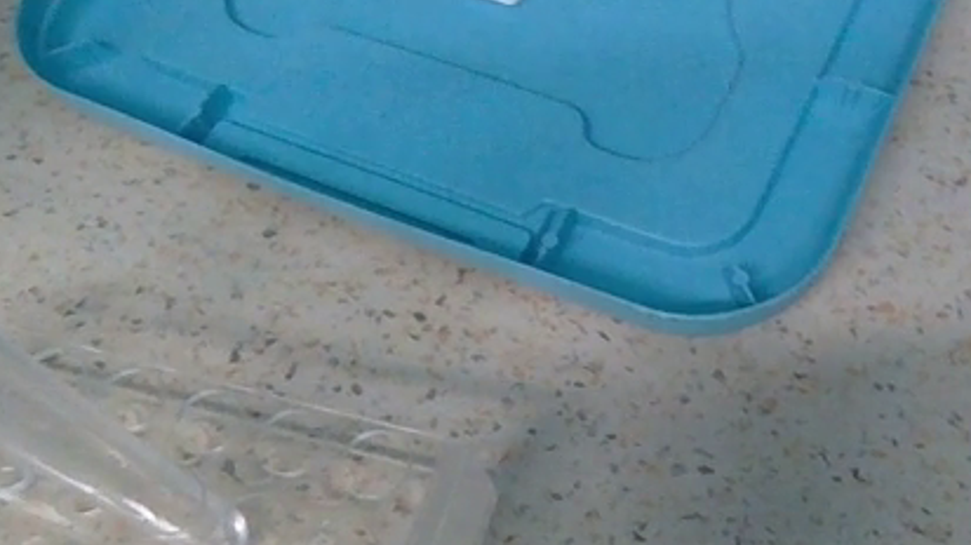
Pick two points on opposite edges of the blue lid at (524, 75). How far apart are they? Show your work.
Actual span ≈ 24.7 cm
Opposite edges: (41, 75), (906, 75)
Span in the image = 906 - 41 = 865 px
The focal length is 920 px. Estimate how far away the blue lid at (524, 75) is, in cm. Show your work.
Depth = focal length * actual span / span in the image = 920 * 24.7 / 865 = 26.3 cm
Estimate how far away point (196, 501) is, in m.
0.21
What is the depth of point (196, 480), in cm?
21.5
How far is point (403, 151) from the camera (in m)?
0.25
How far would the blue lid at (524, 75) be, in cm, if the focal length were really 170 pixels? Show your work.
Depth = focal length * actual span / span in the image = 170 * 24.7 / 865 = 4.9 cm
